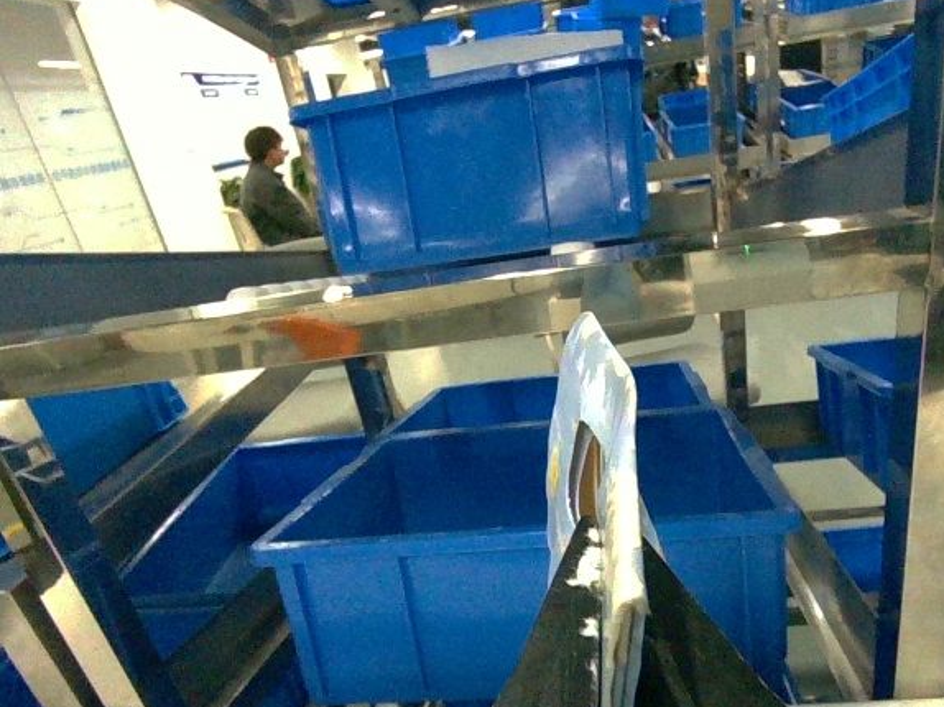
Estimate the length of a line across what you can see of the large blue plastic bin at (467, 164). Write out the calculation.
Actual span ≈ 32.6 cm
Edges: (321, 186), (642, 139)
Span in the image = √((642 - 321)² + (186 - 139)²) = 324 px
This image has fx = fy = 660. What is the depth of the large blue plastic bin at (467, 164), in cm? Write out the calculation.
Distance from the camera = focal length · actual span / span in the image = 660 · 32.6 / 324 = 66.4 cm
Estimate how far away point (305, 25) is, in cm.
100.8
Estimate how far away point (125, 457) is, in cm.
75.8
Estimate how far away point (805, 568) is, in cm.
74.3
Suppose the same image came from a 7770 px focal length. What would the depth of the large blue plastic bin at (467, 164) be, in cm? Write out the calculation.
Distance from the camera = focal length · actual span / span in the image = 7770 · 32.6 / 324 = 781.8 cm
